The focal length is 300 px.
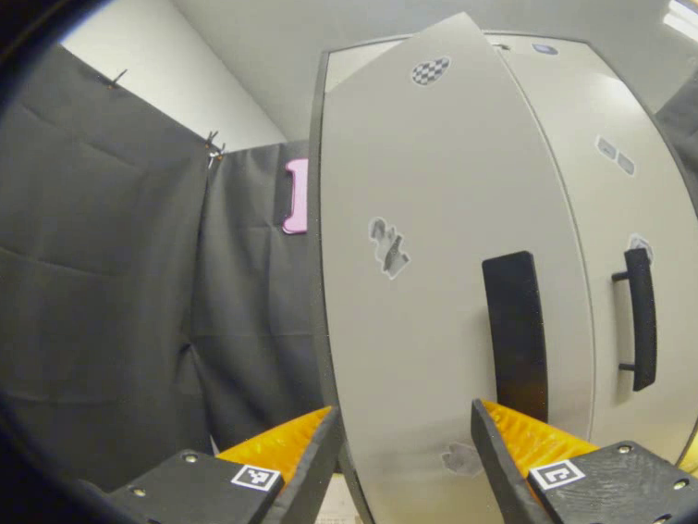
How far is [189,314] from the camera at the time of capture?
921 millimetres

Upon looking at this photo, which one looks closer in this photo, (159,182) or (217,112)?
(159,182)

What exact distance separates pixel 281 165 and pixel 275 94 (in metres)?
1.819

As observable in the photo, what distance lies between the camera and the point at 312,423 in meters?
0.127

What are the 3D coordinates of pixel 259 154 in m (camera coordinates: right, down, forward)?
(-0.407, -0.523, 1.176)

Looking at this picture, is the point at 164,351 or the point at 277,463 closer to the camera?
the point at 277,463

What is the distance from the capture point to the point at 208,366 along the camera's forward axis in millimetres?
895

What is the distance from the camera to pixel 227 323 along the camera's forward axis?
93.0 centimetres

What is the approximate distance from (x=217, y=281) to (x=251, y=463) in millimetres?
984

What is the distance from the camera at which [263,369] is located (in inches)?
35.12

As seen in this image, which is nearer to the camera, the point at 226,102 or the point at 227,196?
the point at 227,196

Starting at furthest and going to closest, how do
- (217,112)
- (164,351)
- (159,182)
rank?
(217,112) > (159,182) > (164,351)

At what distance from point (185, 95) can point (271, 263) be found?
63.62 inches

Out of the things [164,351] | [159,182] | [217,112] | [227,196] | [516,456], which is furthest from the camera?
[217,112]

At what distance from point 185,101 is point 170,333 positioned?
5.509ft

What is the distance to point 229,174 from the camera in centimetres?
115.1

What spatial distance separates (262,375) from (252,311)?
0.792ft

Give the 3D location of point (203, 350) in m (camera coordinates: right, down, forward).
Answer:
(-0.519, 0.343, 0.908)

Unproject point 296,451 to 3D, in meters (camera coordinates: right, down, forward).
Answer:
(-0.026, 0.087, 0.097)

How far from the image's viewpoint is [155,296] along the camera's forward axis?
0.812 m

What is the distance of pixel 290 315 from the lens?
36.50 inches

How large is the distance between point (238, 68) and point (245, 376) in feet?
8.492

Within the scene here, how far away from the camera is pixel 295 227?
1006 mm
